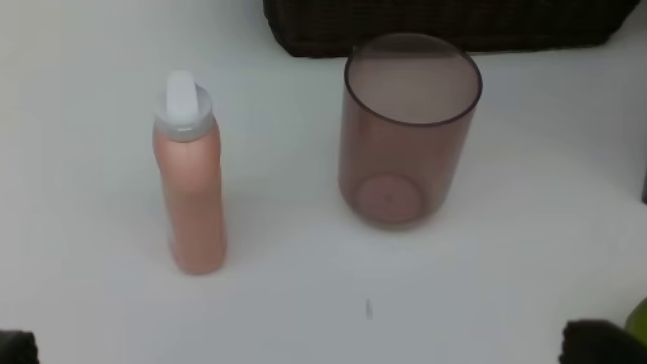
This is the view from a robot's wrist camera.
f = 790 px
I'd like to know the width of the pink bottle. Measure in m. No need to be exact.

Probably around 0.03 m.

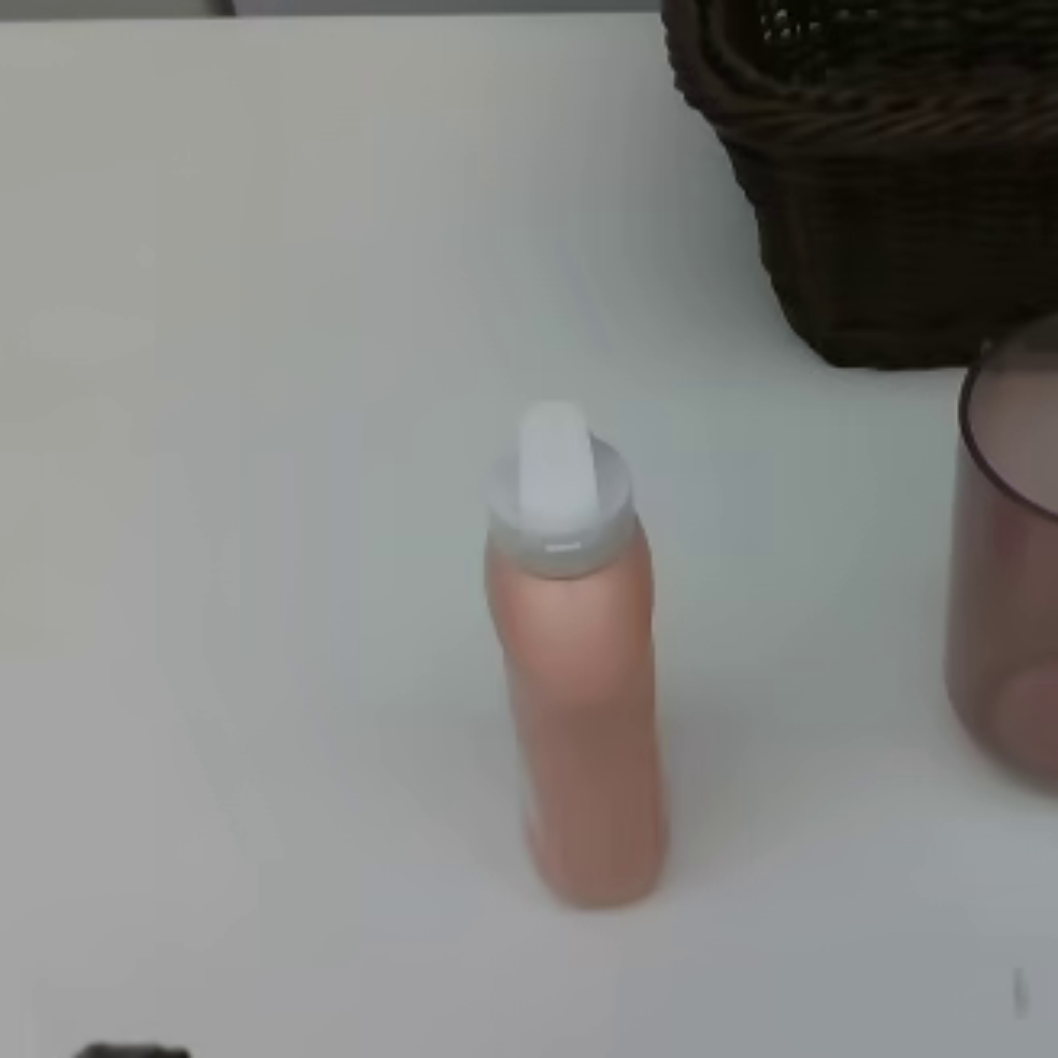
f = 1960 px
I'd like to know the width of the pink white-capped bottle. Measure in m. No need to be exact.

Probably around 0.03 m.

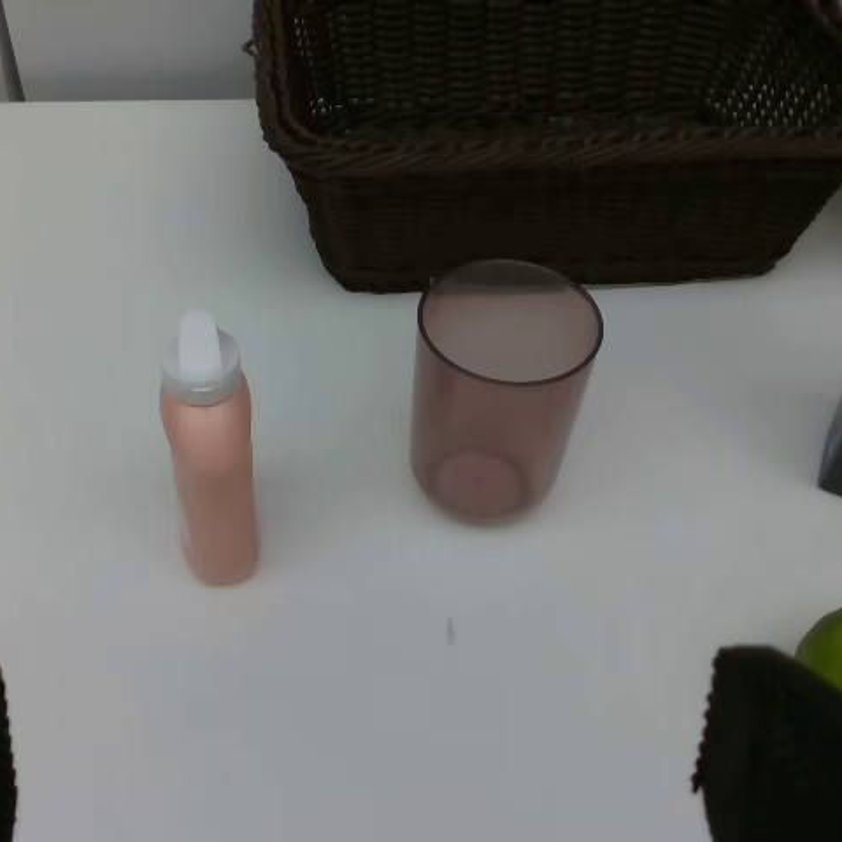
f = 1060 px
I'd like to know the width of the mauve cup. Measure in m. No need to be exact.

Probably around 0.07 m.

